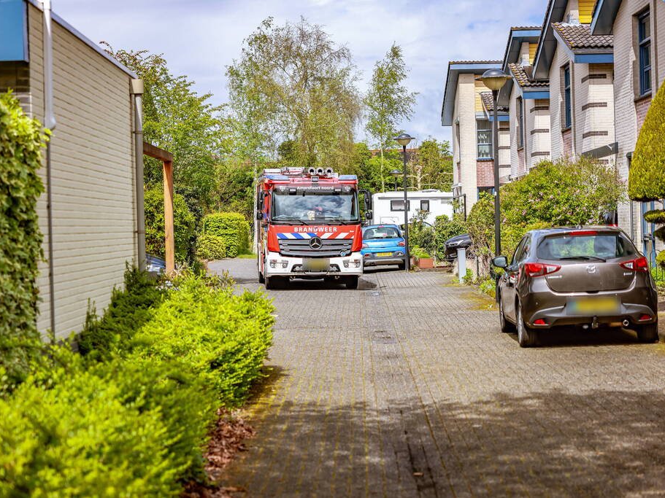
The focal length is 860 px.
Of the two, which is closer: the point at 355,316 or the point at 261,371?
the point at 261,371

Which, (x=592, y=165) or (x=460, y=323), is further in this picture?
(x=592, y=165)

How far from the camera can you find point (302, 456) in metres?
5.90

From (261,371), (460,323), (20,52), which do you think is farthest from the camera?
(460,323)

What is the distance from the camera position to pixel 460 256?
24.5 meters

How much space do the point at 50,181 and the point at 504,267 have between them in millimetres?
6820

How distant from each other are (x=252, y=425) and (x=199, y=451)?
1.97 meters

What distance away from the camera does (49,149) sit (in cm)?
803

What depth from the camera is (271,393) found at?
27.0 ft

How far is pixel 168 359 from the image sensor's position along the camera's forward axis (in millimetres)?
6784

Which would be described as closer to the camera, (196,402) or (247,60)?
(196,402)

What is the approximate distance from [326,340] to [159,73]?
44.9 ft

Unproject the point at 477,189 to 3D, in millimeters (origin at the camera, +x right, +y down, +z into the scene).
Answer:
(7110, -2894, 42049)

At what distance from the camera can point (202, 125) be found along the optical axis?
23963 mm

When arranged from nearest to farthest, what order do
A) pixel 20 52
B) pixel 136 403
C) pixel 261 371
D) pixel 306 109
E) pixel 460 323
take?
pixel 136 403 < pixel 20 52 < pixel 261 371 < pixel 460 323 < pixel 306 109

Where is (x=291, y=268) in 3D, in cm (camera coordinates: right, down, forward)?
(-108, 52, 2278)

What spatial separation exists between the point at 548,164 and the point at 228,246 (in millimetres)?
29370

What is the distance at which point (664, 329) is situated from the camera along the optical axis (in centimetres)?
1167

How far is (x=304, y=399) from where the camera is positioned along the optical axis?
7.94 meters

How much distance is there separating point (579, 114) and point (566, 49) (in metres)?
1.97

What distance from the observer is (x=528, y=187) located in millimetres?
20792

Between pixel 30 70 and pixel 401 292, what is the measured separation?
49.3 ft

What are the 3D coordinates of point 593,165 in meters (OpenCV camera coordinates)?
(6.49, -2.09, 21.35)
